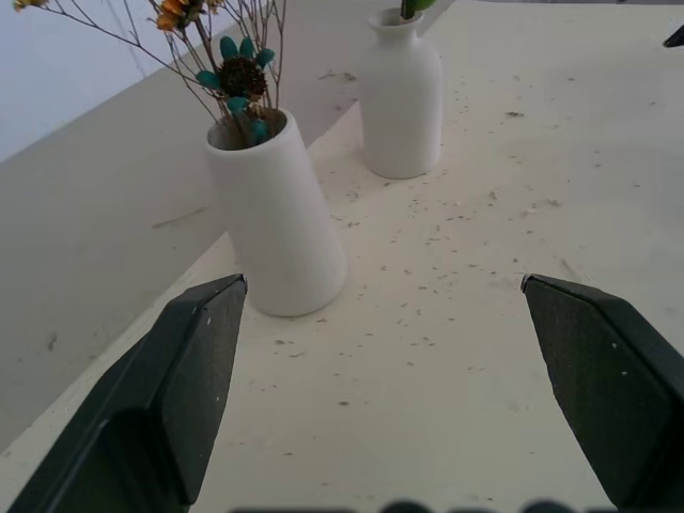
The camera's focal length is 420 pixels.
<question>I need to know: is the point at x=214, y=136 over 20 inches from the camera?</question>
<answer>Nope.</answer>
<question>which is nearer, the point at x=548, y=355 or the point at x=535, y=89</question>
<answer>The point at x=548, y=355.</answer>
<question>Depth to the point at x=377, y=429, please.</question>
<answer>9.9 inches.</answer>
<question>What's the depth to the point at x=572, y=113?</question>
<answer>17.6 inches.</answer>
